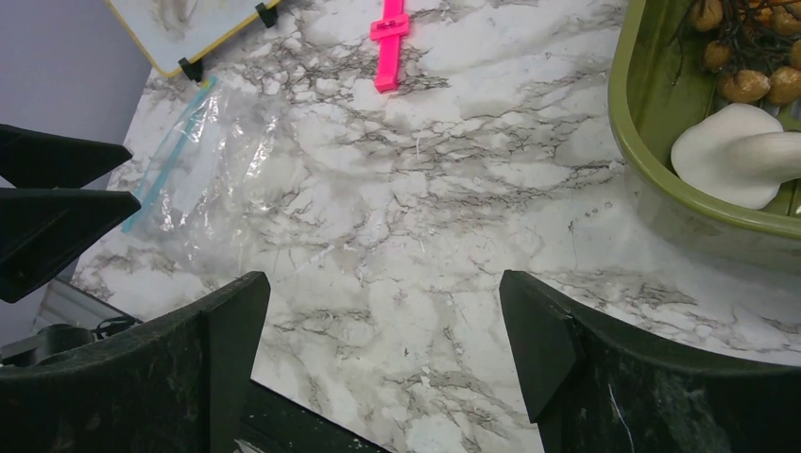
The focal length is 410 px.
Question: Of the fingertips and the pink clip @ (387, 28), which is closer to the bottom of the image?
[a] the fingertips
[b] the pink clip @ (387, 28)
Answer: [a] the fingertips

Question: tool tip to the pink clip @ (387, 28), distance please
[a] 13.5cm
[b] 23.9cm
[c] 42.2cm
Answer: [c] 42.2cm

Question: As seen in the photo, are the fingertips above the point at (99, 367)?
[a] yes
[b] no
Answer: [a] yes

